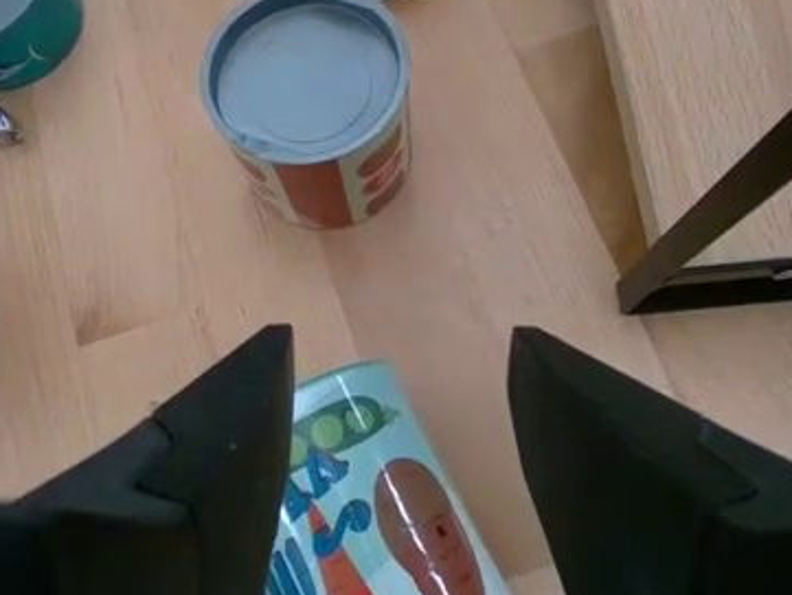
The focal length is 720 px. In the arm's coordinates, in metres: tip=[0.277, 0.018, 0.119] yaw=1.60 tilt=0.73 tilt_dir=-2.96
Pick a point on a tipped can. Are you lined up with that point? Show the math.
Tipped can: pixel (374, 506)
Spot straight below the gripper: (427, 428)
Gap right in the picture ≈ -0.013 m
Gap up in the picture ≈ -0.020 m
Picture right, in the arm's axes = (cos(yaw), sin(yaw)) = (cos(1.60), sin(1.60)) = (-0.029, 1.000)
Picture up, in the arm's axes = (-sin(yaw), cos(yaw)) = (-1.000, -0.029)
Move = gap right × picture right + gap up × picture up = -0.013 × (-0.029, 1.000) + (-0.020) × (-1.000, -0.029) = (0.020, -0.012) m
Target = tip + move = (0.277, 0.018) + (0.020, -0.012) = (0.297, 0.006) m
Length of the move = √(0.020² + (-0.012)²) = 0.023 m
Lined up (within 0.02 m)? 0.023 ≥ 0.02, so no
